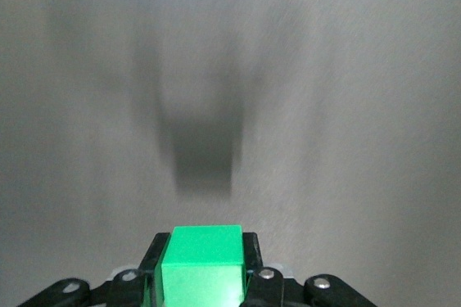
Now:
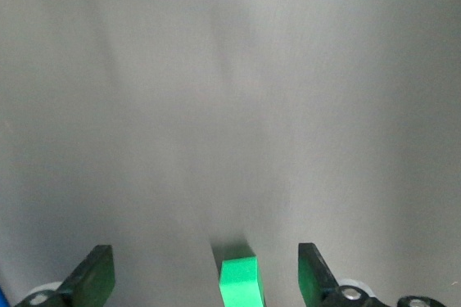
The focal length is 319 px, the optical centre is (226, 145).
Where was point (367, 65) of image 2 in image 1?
[407, 143]
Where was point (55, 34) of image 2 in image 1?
out of view
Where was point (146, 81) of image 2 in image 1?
[105, 78]
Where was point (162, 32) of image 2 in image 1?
[145, 15]
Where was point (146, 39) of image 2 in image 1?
[118, 18]
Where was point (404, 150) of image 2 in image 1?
[413, 253]
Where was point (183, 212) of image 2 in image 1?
[117, 256]
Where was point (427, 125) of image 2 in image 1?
[450, 233]
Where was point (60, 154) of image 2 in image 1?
out of view
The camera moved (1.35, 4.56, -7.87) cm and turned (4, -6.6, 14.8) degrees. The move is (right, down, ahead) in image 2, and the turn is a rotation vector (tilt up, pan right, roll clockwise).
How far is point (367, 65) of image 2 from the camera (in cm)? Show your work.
In image 1: (407, 143)
Lens distortion: small
With the camera's turn undone = (407, 143) rotated by (-4, 6.6, -14.8) degrees = (454, 111)
Shift in x = 454 - 367 = 87 px
Pixels from centre = 454 - 226 = 228 px
Depth = (focal length * move right - pixels from centre * move ahead) / shift = (319 * 1.35 - 228 * (-7.87)) / 87 = (430.65 - (-1794.36)) / 87 = 2225.01 / 87 = 25.6 cm
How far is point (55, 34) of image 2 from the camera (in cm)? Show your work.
In image 1: out of view, so can't triangulate
Depth ≈ 26.8 cm
